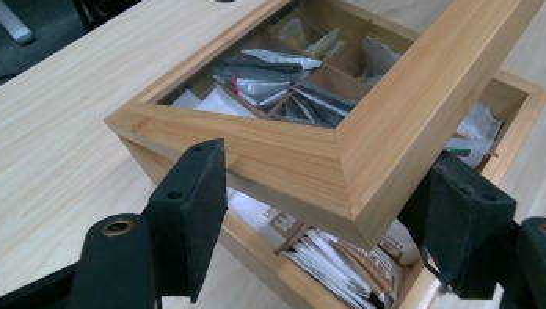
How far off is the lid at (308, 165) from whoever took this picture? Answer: 3.9 in
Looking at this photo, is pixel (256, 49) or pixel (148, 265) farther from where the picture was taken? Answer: pixel (256, 49)
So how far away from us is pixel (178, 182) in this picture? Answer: 3.1 in
